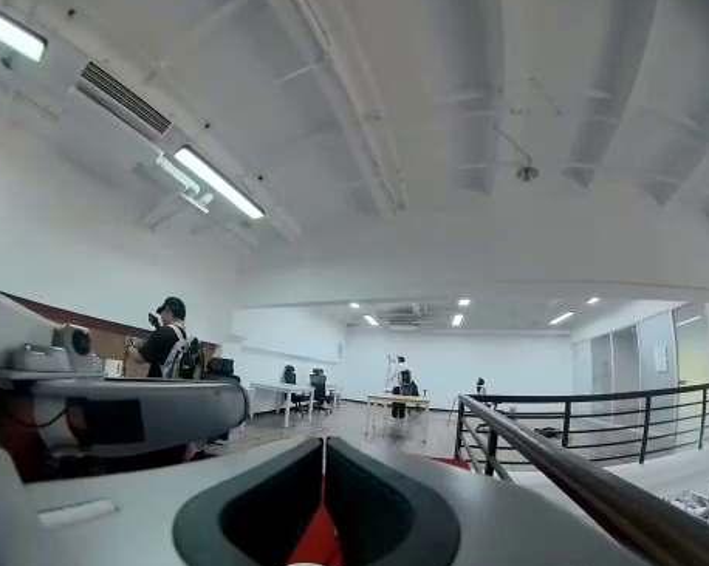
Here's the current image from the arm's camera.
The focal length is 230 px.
Q1. Where along the depth axis is the spot at pixel (226, 283), counting from the camera?
A) 3.50 meters
B) 1.68 meters
C) 1.16 meters
D) 2.43 meters
A1. A)

Q2. Any idea how far the spot at pixel (426, 311) is from the spot at pixel (226, 283)?
A) 4.54 meters
B) 1.26 meters
C) 2.39 meters
A2. A)

Q3. How far back from the lens is the spot at pixel (525, 229)?
A) 1.71 meters
B) 2.52 meters
A3. B)

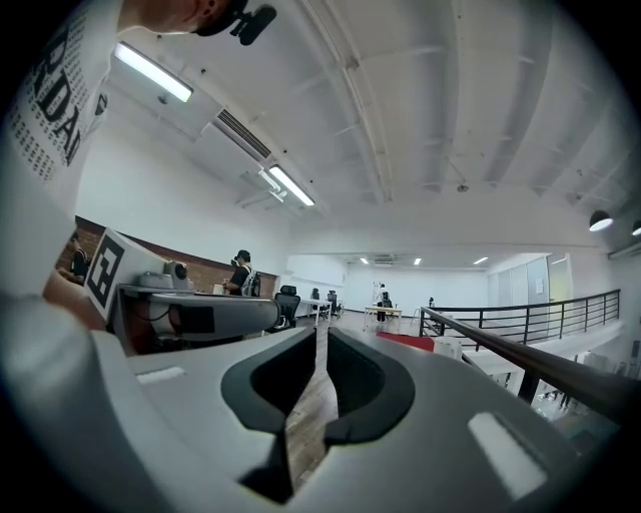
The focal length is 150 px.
Q4. Where along the depth axis is the spot at pixel (259, 202), counting from the camera?
A) 1.97 meters
B) 3.38 meters
A4. B)

Q5. Any idea how far the spot at pixel (421, 261) is from the spot at pixel (427, 286)?
A) 1.81 meters
B) 1.11 meters
A5. B)

Q6. How far back from the lens is the spot at pixel (410, 313)?
A) 2.73 meters
B) 5.67 meters
A6. B)

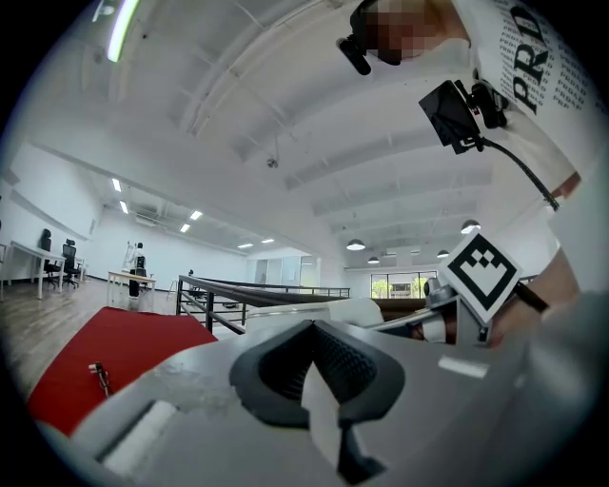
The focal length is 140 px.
Q7. Where along the depth axis is the spot at pixel (379, 214), counting from the camera?
A) 3.09 meters
B) 4.48 meters
A7. B)

Q8. Any idea how far the spot at pixel (285, 192) is from the spot at pixel (185, 257)?
A) 4.72 meters
B) 2.24 meters
A8. A)

Q9. How far back from the lens is the spot at pixel (285, 192)?
A) 1.67 meters
B) 0.77 meters
C) 3.64 meters
A9. C)

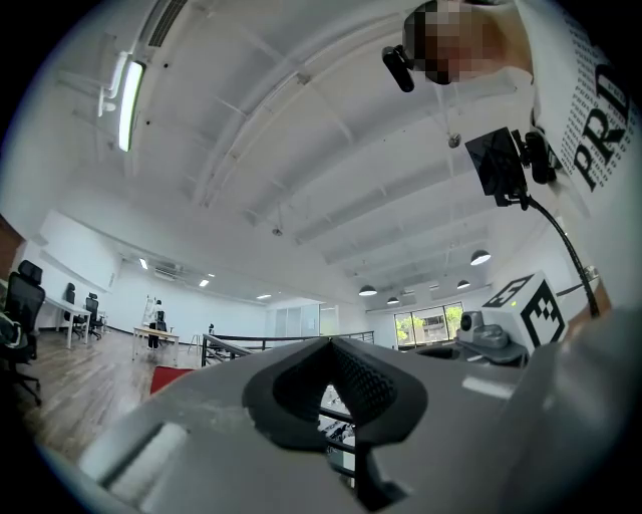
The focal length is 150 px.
Q10. Where along the depth axis is the spot at pixel (352, 218), counting from the camera?
A) 3.17 meters
B) 1.47 meters
A10. A)

Q11. Any idea how far the spot at pixel (407, 134) is from the spot at pixel (443, 191)?
A) 2.95 meters
B) 5.42 meters
C) 9.95 meters
D) 1.61 meters
A11. D)

Q12. How far back from the lens is the spot at pixel (347, 326)?
A) 0.66 meters
B) 2.74 meters
C) 1.34 meters
D) 5.58 meters
A12. D)

